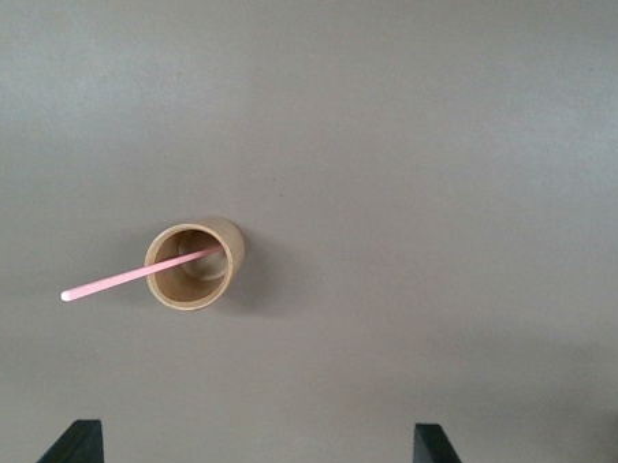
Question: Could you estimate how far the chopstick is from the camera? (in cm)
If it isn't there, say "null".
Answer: 43.4 cm

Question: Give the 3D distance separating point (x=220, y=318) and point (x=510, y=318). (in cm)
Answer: 34.1 cm

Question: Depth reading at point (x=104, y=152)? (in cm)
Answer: 59.4 cm

